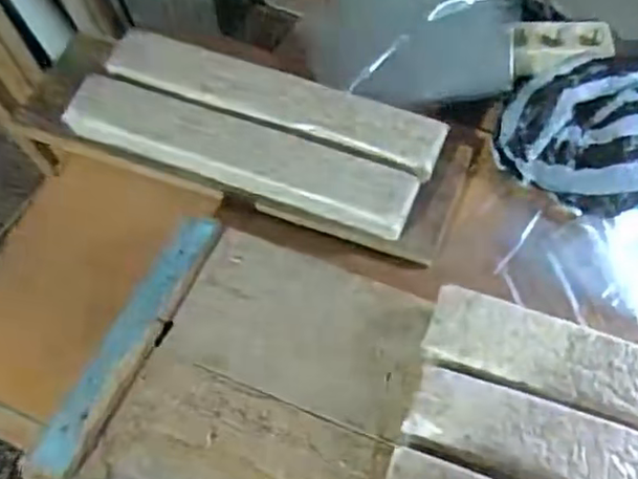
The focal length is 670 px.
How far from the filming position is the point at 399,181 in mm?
668

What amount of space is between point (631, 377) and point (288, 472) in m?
0.295

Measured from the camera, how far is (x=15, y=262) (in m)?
0.671

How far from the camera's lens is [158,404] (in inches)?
22.30

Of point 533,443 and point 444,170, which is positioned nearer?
point 533,443

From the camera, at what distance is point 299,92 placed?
0.745m

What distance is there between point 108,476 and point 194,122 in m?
0.372

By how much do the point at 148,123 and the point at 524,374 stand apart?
455 mm

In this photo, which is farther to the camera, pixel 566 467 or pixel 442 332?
pixel 442 332

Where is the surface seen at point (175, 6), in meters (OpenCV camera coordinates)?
(-0.231, -0.372, 1.146)

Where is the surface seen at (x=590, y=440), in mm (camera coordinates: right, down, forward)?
(216, 160, 510)

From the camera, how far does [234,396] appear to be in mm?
572

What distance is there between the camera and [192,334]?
0.602 m

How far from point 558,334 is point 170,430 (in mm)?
340

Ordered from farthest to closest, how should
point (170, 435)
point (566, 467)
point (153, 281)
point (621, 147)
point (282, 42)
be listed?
1. point (282, 42)
2. point (621, 147)
3. point (153, 281)
4. point (170, 435)
5. point (566, 467)

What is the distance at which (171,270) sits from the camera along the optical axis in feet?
2.071

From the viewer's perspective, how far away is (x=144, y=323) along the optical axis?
60.2 centimetres

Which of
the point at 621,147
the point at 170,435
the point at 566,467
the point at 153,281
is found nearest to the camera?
the point at 566,467

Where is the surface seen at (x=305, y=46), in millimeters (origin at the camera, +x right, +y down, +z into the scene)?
(-17, -248, 909)

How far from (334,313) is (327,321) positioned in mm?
10

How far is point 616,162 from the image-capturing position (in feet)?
2.269

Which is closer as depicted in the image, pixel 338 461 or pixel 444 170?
pixel 338 461

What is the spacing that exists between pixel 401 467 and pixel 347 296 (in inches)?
6.96
